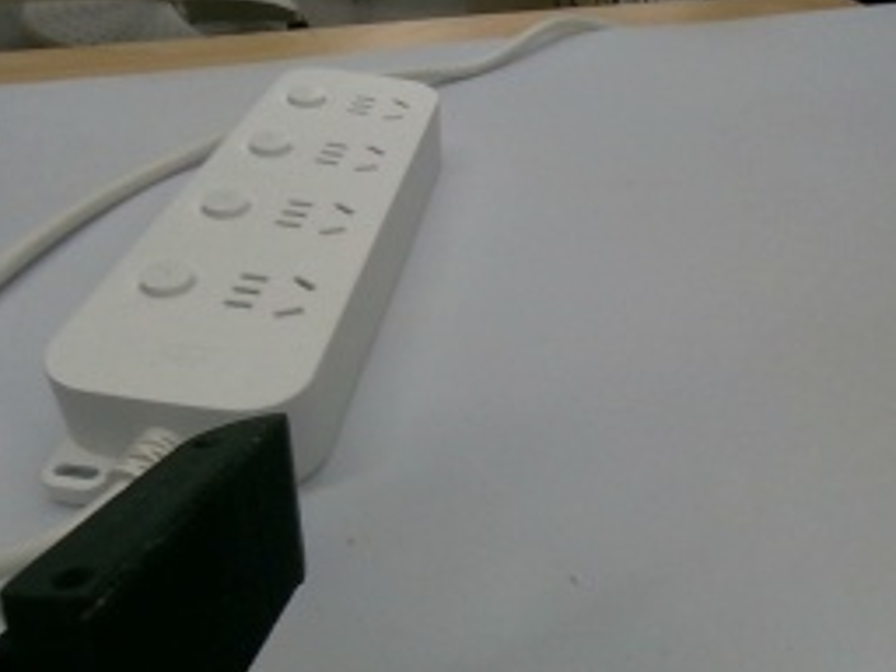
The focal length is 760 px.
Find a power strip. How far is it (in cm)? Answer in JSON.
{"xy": [218, 337], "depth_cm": 20.0}
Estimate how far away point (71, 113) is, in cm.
33.7
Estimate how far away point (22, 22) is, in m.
1.62
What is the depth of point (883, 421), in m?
0.25
